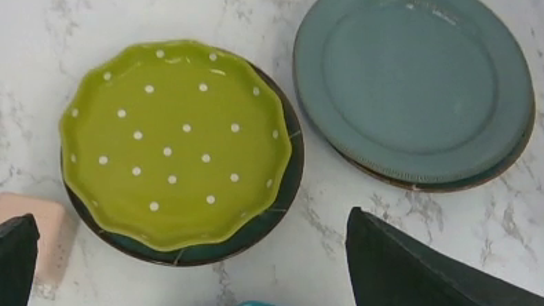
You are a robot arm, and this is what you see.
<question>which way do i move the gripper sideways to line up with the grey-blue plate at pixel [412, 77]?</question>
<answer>Right</answer>
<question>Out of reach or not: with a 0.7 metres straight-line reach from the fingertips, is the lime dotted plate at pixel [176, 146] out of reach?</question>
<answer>No</answer>
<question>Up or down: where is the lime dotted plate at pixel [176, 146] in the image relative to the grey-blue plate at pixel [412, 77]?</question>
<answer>Down</answer>
